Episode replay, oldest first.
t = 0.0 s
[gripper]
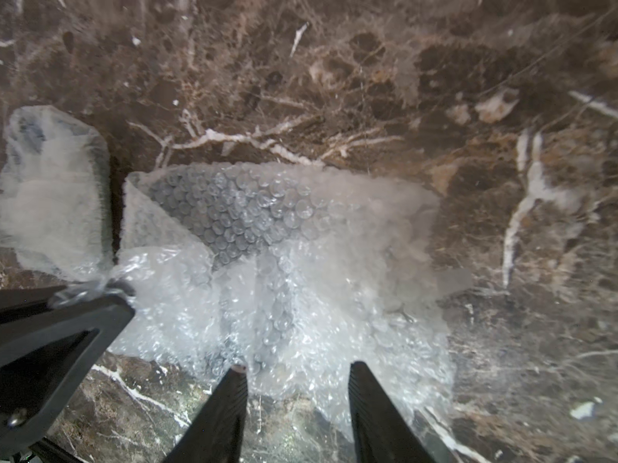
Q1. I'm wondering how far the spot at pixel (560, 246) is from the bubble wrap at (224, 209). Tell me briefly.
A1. They're about 0.177 meters apart.

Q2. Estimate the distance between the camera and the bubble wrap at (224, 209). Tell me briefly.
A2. About 0.164 meters.

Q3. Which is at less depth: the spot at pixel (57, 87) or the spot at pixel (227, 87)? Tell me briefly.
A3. That would be the spot at pixel (227, 87).

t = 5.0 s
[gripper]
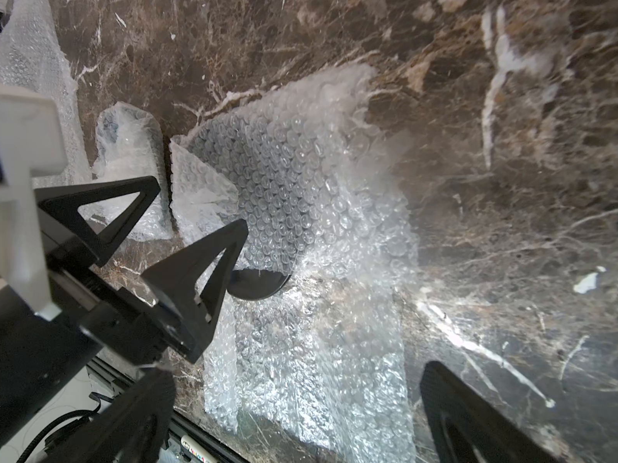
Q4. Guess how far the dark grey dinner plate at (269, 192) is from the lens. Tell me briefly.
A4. Estimated at 0.208 meters.

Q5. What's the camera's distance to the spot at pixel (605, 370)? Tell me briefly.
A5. 0.135 meters.

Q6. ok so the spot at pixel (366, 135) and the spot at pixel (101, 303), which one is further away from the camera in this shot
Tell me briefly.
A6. The spot at pixel (366, 135).

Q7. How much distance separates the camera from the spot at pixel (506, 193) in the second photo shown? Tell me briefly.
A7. 0.140 meters.

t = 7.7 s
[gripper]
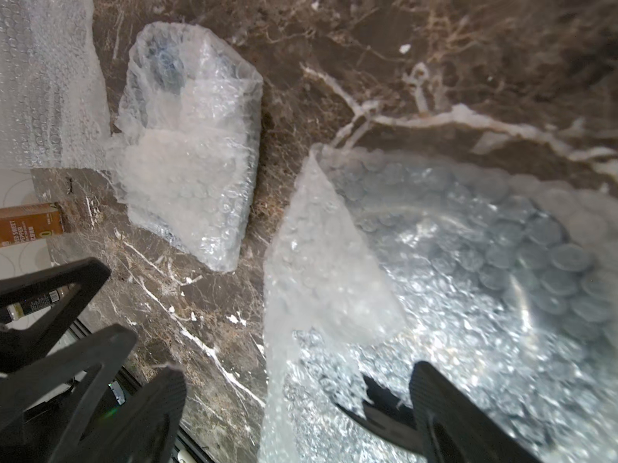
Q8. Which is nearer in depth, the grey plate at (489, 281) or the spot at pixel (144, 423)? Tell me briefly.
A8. The spot at pixel (144, 423), by the look of it.

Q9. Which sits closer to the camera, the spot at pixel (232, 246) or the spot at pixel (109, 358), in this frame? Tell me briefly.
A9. The spot at pixel (109, 358) is in front.

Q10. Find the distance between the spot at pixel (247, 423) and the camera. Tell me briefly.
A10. Its depth is about 0.263 meters.

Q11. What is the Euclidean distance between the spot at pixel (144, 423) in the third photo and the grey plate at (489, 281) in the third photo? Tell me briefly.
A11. Approximately 0.132 meters.

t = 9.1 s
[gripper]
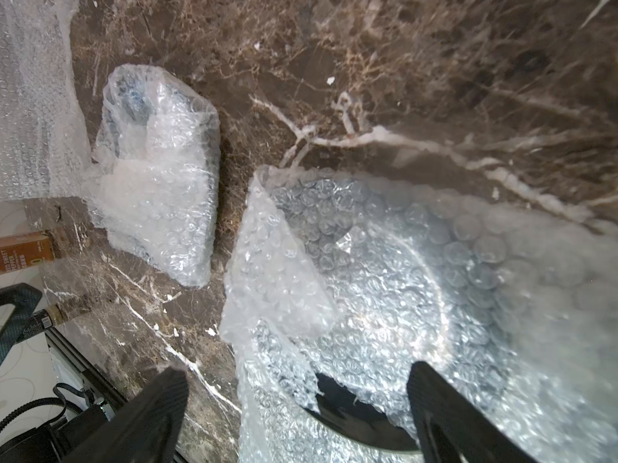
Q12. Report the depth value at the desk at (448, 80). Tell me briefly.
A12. Estimated at 0.116 meters.

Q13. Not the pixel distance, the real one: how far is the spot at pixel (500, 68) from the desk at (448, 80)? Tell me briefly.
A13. Roughly 0.018 meters.

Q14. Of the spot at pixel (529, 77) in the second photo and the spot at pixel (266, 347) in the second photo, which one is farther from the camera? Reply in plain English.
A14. The spot at pixel (266, 347) in the second photo, by depth.

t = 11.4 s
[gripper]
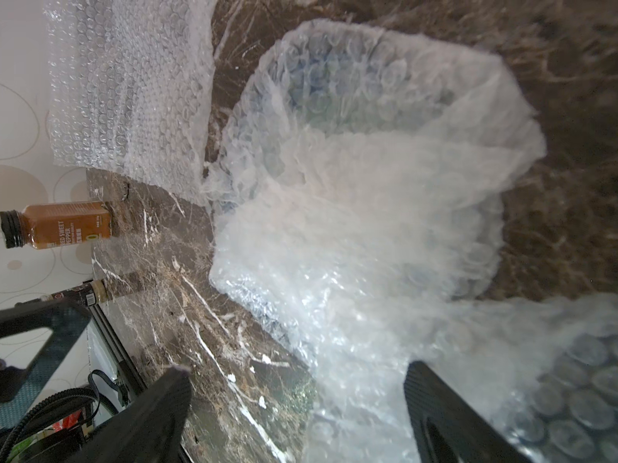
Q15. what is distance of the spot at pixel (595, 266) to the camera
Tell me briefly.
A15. Close to 0.090 meters.

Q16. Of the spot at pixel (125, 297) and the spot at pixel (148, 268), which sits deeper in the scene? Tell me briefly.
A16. The spot at pixel (125, 297), I'd say.

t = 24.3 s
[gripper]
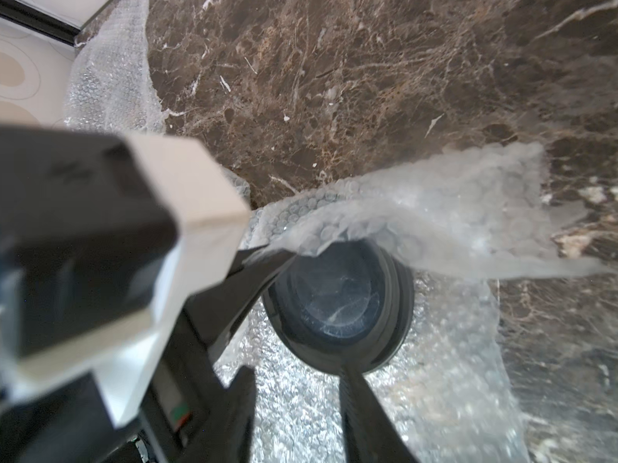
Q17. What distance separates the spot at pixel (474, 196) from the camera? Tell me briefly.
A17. Roughly 0.187 meters from the viewpoint.

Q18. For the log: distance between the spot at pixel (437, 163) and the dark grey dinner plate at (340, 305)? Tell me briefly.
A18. Estimated: 0.135 meters.

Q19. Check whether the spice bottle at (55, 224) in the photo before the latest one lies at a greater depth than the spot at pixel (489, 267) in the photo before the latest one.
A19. Yes

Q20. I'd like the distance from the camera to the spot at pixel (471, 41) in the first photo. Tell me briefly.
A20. Close to 0.126 meters.

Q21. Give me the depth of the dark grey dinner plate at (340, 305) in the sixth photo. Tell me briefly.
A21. It's about 0.238 meters away.

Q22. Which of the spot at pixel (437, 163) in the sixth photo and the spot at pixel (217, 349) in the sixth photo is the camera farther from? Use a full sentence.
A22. The spot at pixel (437, 163) in the sixth photo is farther.

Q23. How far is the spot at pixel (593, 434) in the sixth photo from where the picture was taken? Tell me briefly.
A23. Roughly 0.165 meters.

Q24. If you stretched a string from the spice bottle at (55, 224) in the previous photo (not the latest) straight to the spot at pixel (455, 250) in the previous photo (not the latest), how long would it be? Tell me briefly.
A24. I'd say 0.433 meters.

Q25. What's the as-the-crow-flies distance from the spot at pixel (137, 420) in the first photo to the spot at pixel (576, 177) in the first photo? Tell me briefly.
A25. Straight line: 0.416 meters.

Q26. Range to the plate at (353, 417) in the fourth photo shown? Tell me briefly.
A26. Estimated at 0.159 meters.

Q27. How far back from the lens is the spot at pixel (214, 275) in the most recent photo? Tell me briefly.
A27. Estimated at 0.067 meters.

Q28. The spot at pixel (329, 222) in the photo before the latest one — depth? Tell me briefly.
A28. I'd say 0.105 meters.

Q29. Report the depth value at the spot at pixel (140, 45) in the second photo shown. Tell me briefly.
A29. That's 0.276 meters.

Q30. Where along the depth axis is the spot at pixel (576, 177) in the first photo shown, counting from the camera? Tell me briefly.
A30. Roughly 0.122 meters.

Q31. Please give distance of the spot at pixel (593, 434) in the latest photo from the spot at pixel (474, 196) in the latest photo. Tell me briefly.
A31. About 0.149 meters.

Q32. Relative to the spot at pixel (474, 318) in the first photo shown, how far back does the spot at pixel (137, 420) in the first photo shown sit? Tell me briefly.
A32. Looks like 0.137 meters.

